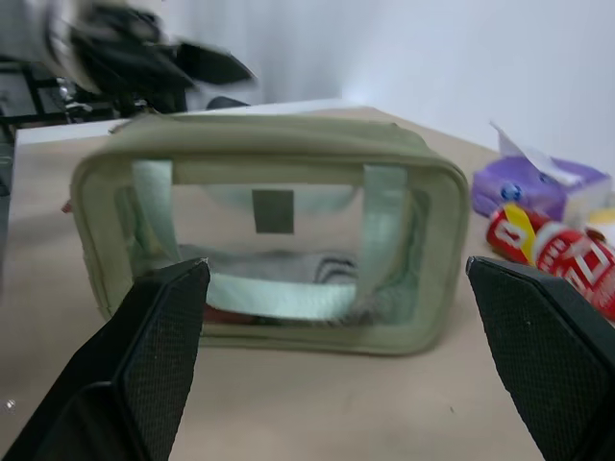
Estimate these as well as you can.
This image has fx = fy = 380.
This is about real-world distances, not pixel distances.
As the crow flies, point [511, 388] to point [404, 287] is 20 centimetres.
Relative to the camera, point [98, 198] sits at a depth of 24 centimetres.
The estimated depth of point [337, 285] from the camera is 26 centimetres.
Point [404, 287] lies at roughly 28 centimetres from the camera.
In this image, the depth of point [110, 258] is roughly 25 centimetres.
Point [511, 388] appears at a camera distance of 8 centimetres.
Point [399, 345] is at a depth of 29 centimetres.
